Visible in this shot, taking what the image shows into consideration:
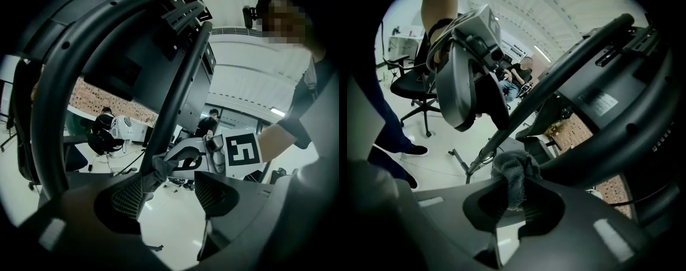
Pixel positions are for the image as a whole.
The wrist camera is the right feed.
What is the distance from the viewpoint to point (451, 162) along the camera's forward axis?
2.176 ft

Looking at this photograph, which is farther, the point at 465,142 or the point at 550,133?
the point at 550,133

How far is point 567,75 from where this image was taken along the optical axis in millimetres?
159

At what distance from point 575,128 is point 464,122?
3.06 metres

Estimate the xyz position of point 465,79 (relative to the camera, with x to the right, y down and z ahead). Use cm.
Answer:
(-4.3, -4.8, 5.4)

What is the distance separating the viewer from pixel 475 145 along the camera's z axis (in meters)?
0.98

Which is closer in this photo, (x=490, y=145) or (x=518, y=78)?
(x=490, y=145)

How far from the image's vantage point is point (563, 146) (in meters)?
2.47

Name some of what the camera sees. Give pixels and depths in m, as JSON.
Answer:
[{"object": "pole", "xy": [546, 83], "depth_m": 0.189}, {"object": "grey cloth", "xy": [512, 171], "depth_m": 0.094}]

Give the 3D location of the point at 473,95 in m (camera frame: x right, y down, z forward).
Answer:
(-0.037, -0.034, 0.059)

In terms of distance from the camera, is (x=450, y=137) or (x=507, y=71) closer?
(x=450, y=137)

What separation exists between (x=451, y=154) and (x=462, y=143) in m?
0.21

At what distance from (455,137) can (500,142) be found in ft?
2.82

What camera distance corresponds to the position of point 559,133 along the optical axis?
278.8 cm

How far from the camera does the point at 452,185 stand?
551 millimetres

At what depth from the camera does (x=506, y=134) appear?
30.8 cm

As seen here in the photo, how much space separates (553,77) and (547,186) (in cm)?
24.0

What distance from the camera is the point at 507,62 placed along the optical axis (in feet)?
6.21
